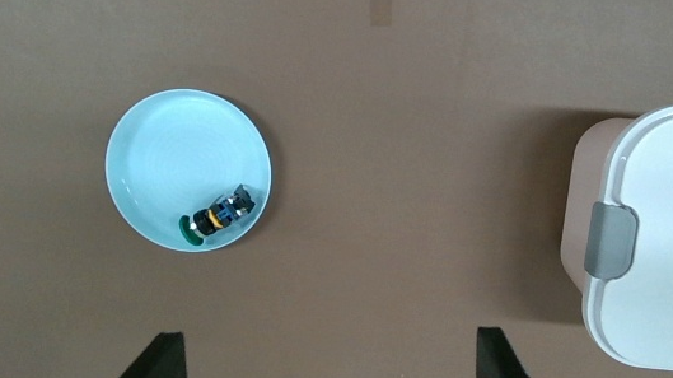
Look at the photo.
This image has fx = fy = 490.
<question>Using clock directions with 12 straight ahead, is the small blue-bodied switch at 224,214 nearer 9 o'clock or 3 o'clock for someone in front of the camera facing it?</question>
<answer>3 o'clock</answer>
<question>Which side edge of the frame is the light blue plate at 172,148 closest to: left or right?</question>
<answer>left</answer>
